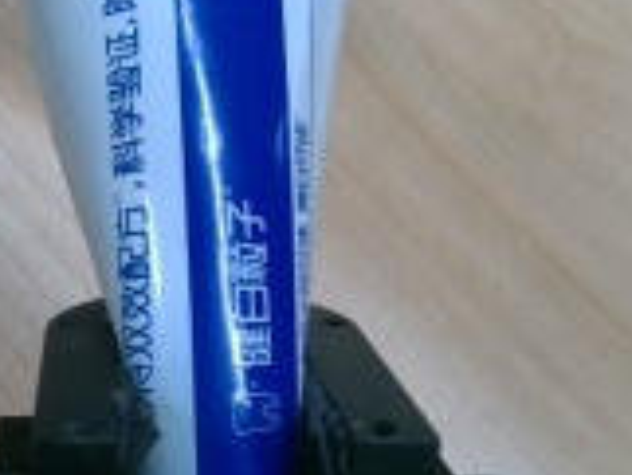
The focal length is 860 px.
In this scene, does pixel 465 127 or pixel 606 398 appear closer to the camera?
pixel 606 398

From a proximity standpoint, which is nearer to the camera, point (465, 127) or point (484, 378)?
point (484, 378)

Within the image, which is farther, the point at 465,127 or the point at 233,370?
the point at 465,127

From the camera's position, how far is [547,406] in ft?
0.763

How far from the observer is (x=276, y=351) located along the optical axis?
0.276 feet

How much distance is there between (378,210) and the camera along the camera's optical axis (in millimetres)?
249

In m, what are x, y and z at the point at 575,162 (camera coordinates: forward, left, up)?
(0.265, -0.070, 0.020)

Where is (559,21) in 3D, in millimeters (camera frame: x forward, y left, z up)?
(285, -70, 63)

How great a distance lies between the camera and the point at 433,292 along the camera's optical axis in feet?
0.790

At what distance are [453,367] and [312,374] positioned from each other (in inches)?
5.92

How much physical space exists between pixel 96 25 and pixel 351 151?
17.7cm

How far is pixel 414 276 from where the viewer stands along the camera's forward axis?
242 mm

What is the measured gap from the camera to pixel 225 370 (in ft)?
0.269

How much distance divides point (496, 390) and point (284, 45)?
0.545 ft

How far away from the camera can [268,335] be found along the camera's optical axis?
0.084 meters

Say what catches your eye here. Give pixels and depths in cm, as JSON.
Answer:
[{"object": "tube", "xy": [213, 147], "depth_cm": 8.2}]

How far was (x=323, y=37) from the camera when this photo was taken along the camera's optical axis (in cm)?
8.9

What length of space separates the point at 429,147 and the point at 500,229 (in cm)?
3.1
